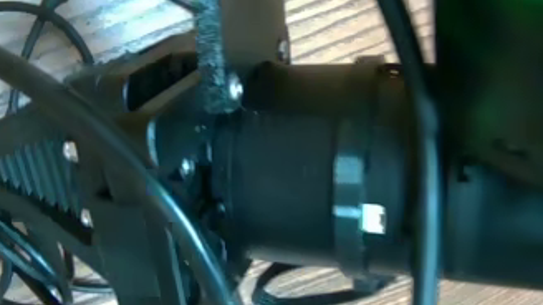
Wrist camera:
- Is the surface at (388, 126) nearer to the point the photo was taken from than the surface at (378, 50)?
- Yes.
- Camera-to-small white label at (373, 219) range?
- 4.8 inches.
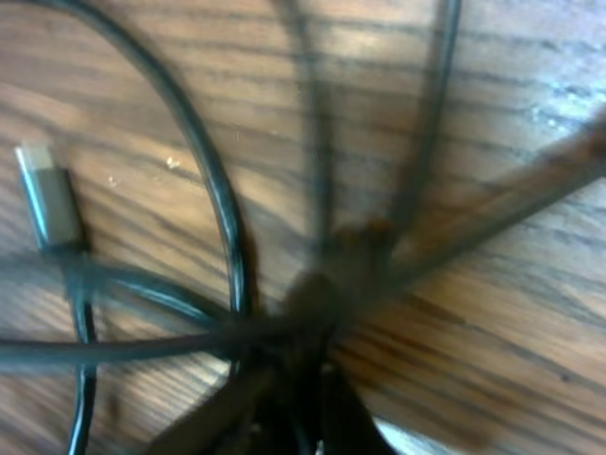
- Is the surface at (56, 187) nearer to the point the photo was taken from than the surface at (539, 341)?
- No.
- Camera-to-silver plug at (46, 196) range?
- 4.5 inches.
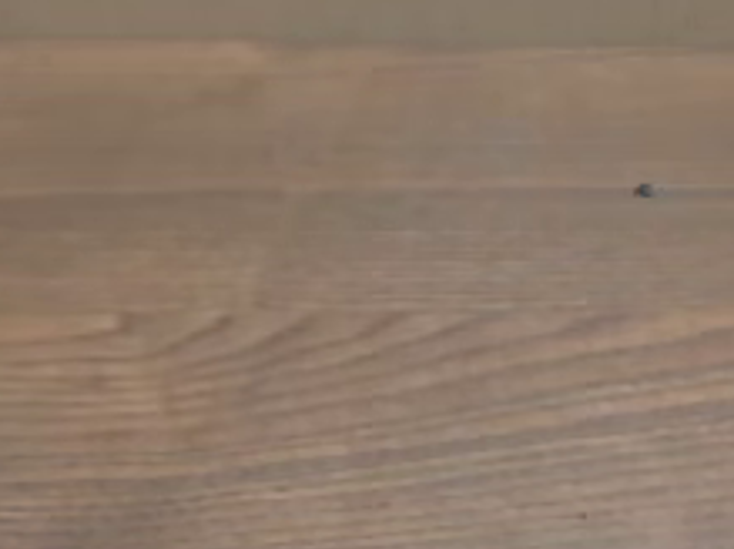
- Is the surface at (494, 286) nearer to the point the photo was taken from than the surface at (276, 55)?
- Yes.
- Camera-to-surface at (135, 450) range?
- 13.9 inches.
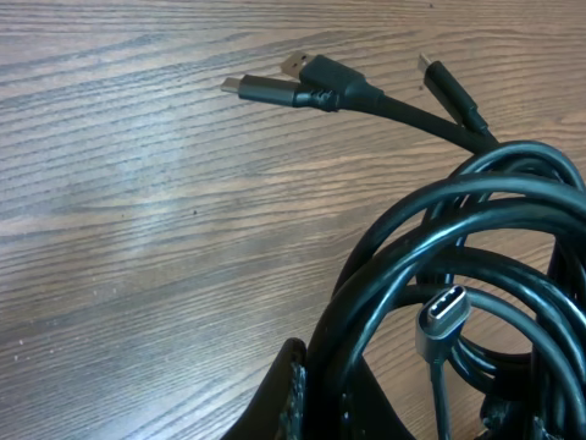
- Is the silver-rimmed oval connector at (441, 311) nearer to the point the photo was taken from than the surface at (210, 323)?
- Yes.
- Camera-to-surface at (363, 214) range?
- 15.7 inches.
